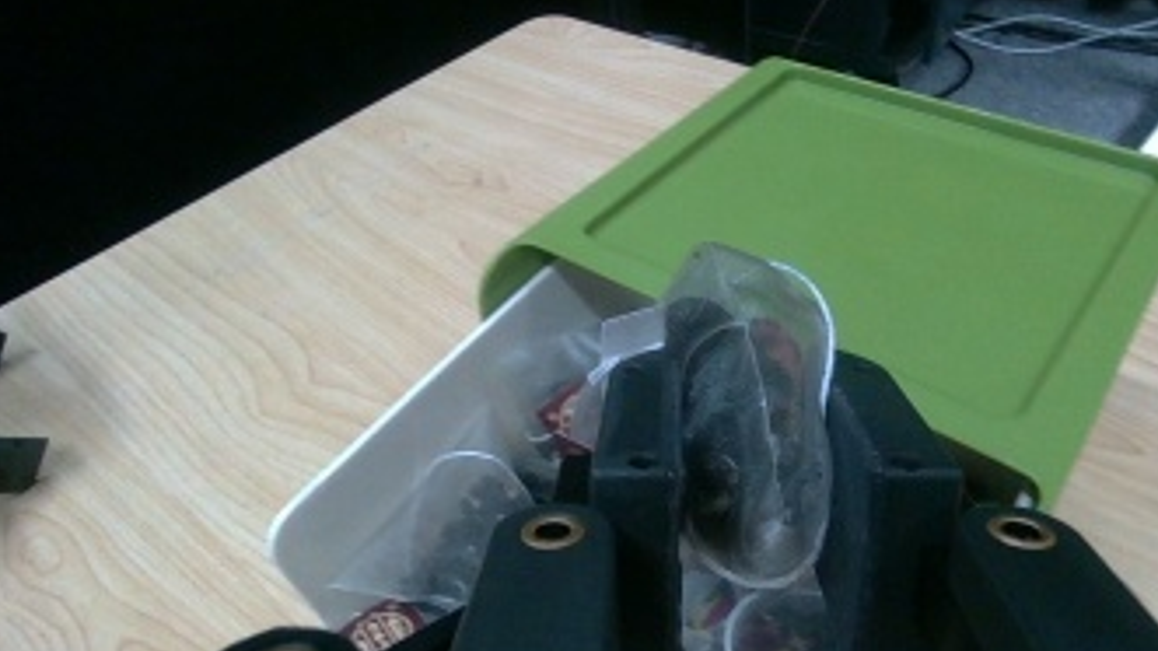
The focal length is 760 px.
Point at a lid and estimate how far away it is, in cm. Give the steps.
Location: (907, 208)
Edges: (617, 165), (1128, 336)
Apparent size = sqrt((1128 - 617)**2 + (336 - 165)**2) = 539 px
Physical size ~ 13.7 cm
Depth = focal length * physical size / apparent size = 760 * 13.7 / 539 = 19.3 cm
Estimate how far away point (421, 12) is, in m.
1.16
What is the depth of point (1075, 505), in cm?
27.8
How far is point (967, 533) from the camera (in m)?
0.07
